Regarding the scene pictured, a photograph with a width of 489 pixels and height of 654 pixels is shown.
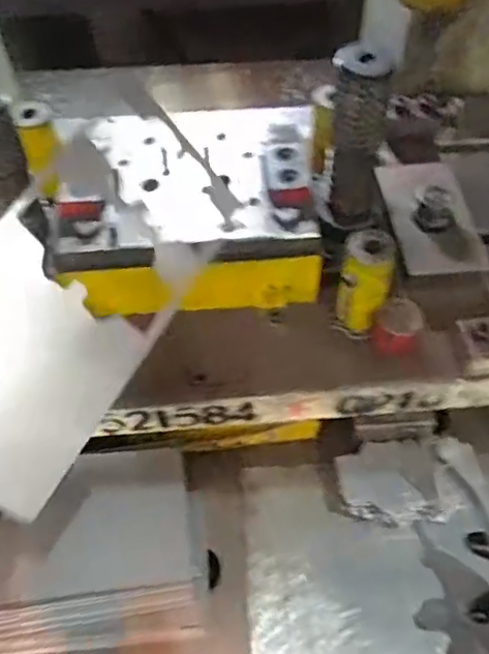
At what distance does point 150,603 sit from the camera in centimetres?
54.6

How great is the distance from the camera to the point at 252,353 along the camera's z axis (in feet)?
1.876

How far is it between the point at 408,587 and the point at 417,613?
0.073 ft

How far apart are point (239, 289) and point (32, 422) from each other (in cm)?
25.2

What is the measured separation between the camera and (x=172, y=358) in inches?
22.13

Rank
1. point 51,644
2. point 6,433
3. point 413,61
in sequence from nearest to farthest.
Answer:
point 6,433
point 51,644
point 413,61

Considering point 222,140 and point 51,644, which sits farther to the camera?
point 222,140

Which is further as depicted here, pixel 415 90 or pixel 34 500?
pixel 415 90

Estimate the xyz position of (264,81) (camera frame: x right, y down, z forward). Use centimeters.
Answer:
(4.5, -55.8, 141.5)

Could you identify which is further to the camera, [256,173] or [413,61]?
[413,61]

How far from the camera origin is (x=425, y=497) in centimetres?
56.4

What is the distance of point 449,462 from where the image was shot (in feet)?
1.698

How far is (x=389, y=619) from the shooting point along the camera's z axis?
55.4 centimetres

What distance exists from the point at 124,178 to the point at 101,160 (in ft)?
0.109

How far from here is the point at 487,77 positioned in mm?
985

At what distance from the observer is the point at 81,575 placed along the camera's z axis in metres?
0.650

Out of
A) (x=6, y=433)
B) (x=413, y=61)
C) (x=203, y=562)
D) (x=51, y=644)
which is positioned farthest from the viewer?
(x=413, y=61)

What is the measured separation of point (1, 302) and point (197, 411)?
0.764 ft

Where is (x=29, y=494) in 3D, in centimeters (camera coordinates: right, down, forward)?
(-12.4, 9.6, 36.2)

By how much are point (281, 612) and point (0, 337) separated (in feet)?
1.193

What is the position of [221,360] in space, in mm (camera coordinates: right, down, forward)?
(-21, 31, 571)

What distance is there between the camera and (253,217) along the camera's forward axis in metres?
0.536

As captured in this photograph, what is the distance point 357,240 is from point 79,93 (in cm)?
99.0
